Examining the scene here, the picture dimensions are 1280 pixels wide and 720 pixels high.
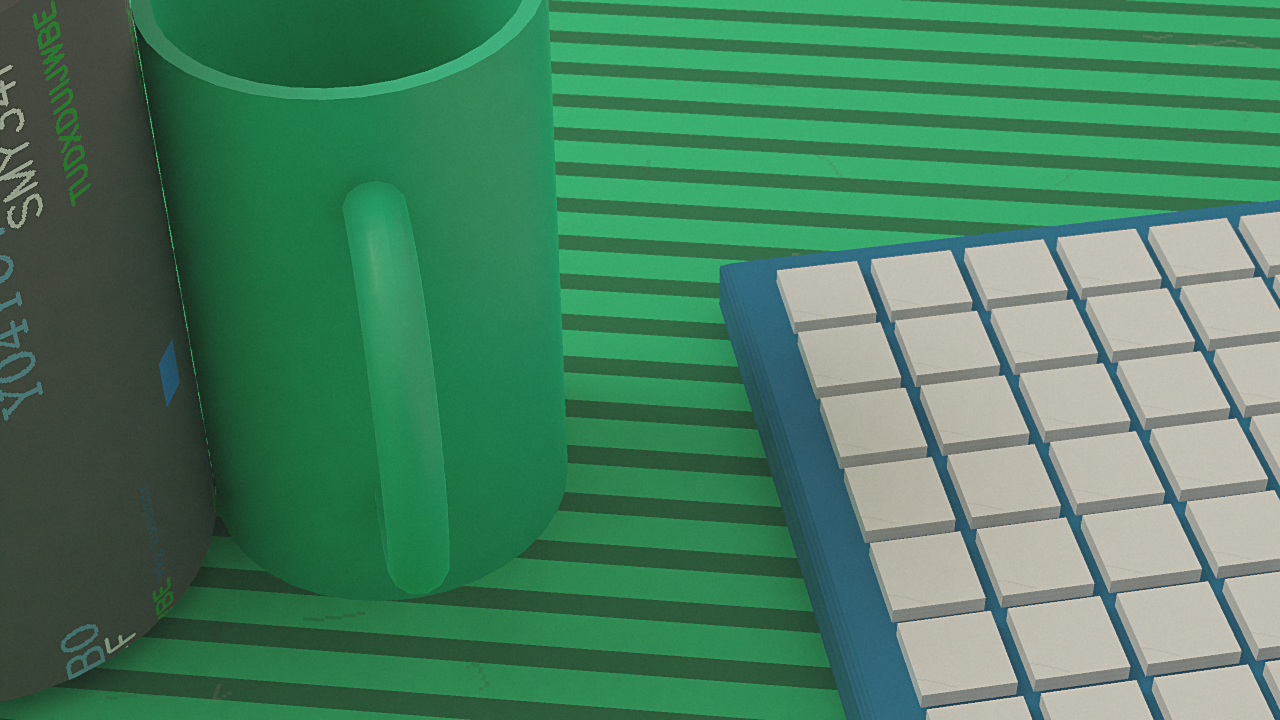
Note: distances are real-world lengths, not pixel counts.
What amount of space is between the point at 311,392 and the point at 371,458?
0.66 inches

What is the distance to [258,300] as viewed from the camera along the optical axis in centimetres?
38.8

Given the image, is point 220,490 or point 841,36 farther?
point 841,36

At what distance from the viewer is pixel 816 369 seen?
17.69 inches

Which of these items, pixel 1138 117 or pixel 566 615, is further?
pixel 1138 117

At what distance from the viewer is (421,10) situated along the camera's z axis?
42.0 centimetres

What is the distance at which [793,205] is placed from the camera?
20.28 inches

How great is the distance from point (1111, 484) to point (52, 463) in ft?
0.60

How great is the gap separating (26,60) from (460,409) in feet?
0.33

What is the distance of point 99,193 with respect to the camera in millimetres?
363

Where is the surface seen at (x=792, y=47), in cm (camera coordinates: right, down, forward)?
(3.6, -7.3, 56.1)

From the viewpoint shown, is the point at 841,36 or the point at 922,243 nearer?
the point at 922,243

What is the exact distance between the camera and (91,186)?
0.36m

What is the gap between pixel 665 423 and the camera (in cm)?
46.4

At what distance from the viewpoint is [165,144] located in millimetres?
382

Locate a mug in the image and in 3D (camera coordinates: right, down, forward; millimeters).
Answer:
[291,288], at (-55, -11, 383)

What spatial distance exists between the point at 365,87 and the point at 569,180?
0.539ft

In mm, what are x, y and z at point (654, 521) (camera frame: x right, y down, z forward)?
(3, 30, 444)
